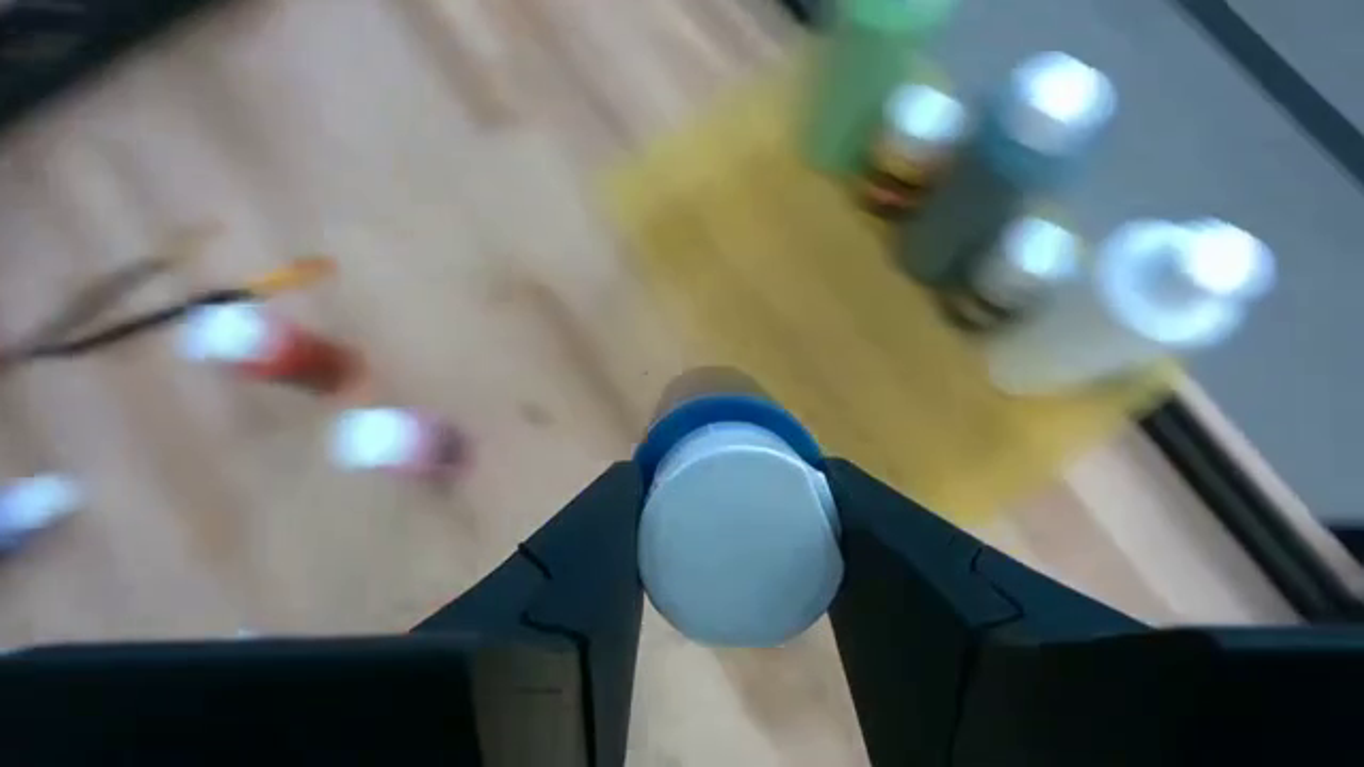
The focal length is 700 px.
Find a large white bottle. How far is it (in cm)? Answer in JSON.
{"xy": [1177, 280], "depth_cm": 24.9}
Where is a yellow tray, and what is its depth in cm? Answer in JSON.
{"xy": [759, 252], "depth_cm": 42.0}
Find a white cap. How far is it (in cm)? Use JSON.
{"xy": [376, 433], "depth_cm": 30.9}
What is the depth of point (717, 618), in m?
0.091
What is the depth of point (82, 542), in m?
0.406
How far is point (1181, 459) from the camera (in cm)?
37.5
